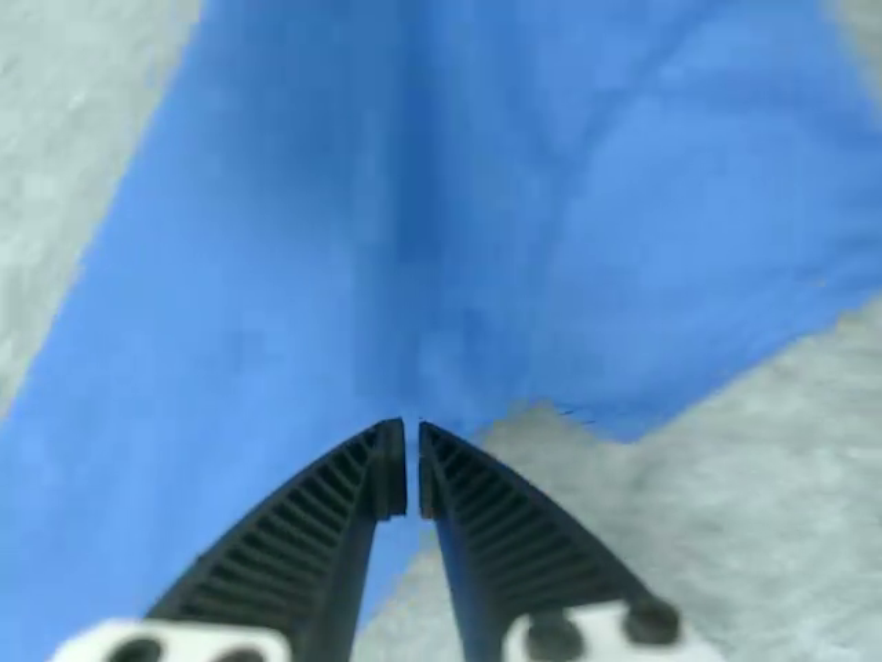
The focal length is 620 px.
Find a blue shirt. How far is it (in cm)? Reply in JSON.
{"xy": [551, 207], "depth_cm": 19.1}
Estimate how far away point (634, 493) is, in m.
0.203
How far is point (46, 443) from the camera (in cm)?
22.6
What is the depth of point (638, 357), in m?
0.196
